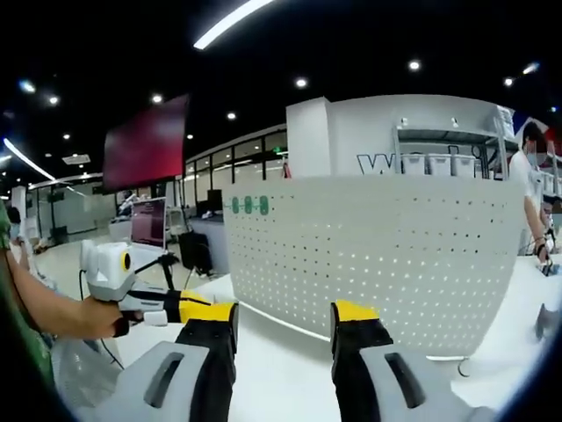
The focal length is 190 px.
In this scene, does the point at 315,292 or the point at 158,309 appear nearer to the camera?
the point at 158,309

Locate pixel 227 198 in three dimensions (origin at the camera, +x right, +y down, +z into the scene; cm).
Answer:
(-15.5, -5.3, 49.7)

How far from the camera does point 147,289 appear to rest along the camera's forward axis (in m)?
0.20

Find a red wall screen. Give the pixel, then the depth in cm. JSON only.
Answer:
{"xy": [145, 145], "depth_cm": 58.0}

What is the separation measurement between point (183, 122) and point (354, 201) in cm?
65.3

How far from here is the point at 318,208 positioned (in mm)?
342

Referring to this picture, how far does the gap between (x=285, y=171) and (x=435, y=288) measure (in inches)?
106.39

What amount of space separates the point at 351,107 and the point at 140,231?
9.932 ft

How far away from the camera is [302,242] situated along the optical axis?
14.68 inches

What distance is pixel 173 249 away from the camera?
348.7 centimetres

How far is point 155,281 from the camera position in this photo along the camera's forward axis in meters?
2.17

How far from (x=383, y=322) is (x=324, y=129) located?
265.6 centimetres

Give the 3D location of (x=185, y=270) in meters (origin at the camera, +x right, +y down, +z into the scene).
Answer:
(-1.573, 0.850, 2.592)

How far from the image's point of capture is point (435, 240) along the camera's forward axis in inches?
8.67

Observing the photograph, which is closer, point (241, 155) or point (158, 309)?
point (158, 309)

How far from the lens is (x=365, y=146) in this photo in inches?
94.65

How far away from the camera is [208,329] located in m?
0.07

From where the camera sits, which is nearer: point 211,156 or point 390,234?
point 390,234
